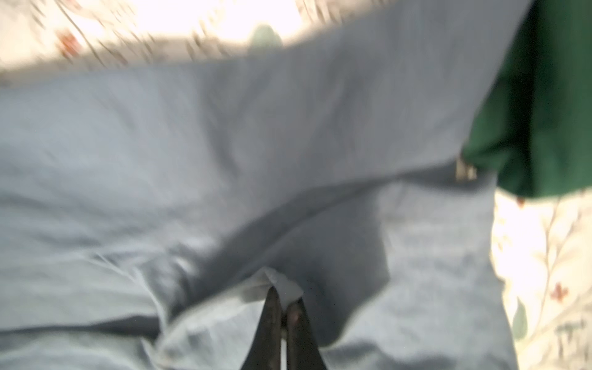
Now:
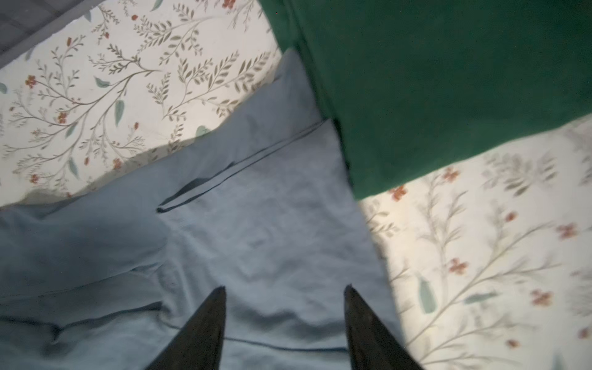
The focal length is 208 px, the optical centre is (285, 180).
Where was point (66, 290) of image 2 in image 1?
out of view
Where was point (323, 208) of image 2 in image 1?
[448, 204]
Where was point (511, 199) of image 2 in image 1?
out of view
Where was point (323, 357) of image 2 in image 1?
out of view
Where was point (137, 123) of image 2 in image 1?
out of view
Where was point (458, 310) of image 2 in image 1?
[546, 338]
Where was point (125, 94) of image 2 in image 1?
out of view
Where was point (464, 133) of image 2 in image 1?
out of view
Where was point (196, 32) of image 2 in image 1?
out of view
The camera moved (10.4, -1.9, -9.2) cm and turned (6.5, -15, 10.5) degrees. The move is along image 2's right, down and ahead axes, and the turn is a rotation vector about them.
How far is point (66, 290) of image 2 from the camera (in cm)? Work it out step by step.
Match in image 1: out of view, so can't triangulate
Estimated depth ≈ 27.1 cm
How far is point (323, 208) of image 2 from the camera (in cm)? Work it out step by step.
Match in image 1: (448, 204)
Lens distortion: small
Corrected for the turn = (448, 204) rotated by (-6.5, 15, -10.5) degrees = (570, 193)
Disparity in x = 570 - 323 = 247 px
Pixels from centre = 570 - 285 = 285 px
Depth = (focal length * move right - pixels from centre * move ahead) / disparity = (208 * 10.4 - 285 * (-9.2)) / 247 = (2163.2 - (-2622)) / 247 = 4785.2 / 247 = 19.4 cm
